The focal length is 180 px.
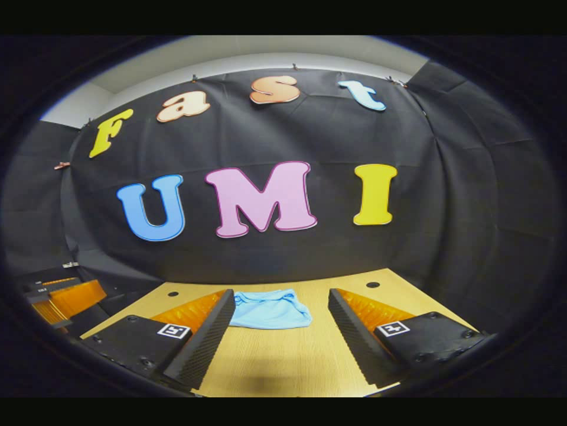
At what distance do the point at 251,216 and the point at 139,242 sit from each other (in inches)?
21.92

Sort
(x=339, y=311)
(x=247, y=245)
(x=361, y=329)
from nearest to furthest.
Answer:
(x=361, y=329), (x=339, y=311), (x=247, y=245)

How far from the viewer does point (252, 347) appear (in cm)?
34.7

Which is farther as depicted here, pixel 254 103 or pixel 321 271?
pixel 321 271

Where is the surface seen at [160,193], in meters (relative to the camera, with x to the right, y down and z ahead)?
(-0.483, -0.099, 0.574)

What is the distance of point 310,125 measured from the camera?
534 mm

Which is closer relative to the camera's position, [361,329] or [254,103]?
[361,329]

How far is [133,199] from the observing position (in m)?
0.539

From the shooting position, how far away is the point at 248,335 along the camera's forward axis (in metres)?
0.407

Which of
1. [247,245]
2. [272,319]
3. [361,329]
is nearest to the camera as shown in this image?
[361,329]

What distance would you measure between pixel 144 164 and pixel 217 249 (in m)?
0.537

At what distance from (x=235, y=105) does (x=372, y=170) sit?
0.565 meters

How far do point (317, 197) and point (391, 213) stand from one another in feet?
1.131

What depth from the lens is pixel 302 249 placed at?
2.267 feet

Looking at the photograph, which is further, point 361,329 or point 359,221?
point 359,221

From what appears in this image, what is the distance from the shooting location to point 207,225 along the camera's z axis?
632 millimetres

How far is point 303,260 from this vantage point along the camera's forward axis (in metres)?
0.708

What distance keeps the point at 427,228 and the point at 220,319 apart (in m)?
0.958

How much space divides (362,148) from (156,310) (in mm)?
1164

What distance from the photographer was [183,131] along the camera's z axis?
0.519 m

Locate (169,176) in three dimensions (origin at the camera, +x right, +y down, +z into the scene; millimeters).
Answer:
(-429, -170, 558)

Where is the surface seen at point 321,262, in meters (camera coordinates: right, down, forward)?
(0.162, 0.236, 0.719)

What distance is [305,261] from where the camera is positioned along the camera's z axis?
2.335 ft
